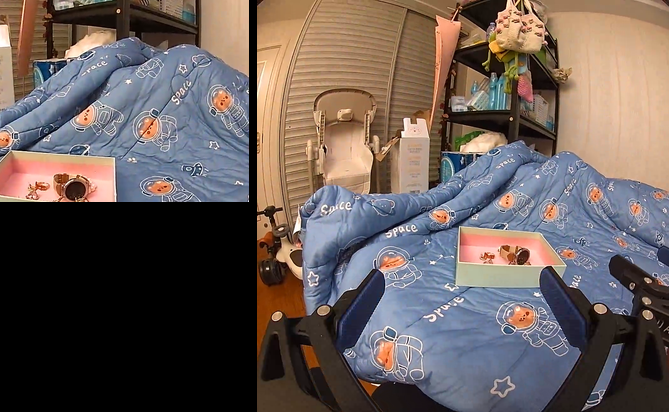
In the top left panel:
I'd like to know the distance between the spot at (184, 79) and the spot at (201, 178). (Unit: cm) 23.7 centimetres
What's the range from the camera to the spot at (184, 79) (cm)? 56.2 centimetres
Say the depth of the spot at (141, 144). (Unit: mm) 521 millimetres
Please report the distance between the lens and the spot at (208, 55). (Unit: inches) 24.1 inches
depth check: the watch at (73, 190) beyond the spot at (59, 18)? no
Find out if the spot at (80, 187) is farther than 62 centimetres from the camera no
